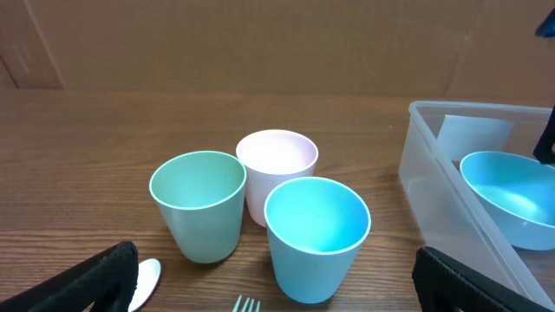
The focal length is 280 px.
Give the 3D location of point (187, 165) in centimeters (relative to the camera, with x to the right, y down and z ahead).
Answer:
(-8.4, 0.7, 26.1)

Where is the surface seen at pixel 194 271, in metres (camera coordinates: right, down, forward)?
(-0.076, 0.104, 0.254)

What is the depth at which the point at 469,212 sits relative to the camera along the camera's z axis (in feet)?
0.647

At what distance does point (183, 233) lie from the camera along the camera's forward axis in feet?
0.738

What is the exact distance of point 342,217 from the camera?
23.2 cm

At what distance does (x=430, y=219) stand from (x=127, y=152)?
1.298ft

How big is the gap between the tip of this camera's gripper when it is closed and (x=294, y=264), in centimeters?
10.8

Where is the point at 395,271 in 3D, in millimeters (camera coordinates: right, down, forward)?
(108, 107, 260)

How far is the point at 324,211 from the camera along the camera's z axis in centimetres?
24.5

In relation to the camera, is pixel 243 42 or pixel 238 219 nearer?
pixel 238 219

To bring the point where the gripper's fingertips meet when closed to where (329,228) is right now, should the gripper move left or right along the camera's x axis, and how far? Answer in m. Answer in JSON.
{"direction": "right", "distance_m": 0.046}

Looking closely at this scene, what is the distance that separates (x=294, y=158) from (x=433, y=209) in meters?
0.142

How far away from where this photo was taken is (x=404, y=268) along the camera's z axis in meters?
0.263

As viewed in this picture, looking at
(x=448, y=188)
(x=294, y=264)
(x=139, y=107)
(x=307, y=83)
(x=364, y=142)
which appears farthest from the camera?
(x=307, y=83)

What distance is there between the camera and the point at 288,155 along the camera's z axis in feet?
0.966

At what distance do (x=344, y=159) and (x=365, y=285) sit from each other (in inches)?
7.65

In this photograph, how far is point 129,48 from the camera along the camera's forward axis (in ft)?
1.744

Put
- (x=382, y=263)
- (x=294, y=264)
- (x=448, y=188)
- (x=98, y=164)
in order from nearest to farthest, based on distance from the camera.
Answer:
(x=294, y=264) < (x=448, y=188) < (x=382, y=263) < (x=98, y=164)

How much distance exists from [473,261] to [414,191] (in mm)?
130

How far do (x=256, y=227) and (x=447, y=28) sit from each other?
0.516 m

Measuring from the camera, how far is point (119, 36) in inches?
20.43

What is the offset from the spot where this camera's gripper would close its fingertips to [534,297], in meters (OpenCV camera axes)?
(0.132, 0.038, 0.048)

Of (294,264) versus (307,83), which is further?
(307,83)

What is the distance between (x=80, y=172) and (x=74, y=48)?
1.009 ft

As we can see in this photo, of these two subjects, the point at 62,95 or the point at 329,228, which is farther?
the point at 62,95

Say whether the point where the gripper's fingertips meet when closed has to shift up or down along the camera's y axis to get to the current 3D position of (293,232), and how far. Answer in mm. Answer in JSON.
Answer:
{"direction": "down", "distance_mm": 35}

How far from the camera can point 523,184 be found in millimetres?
333
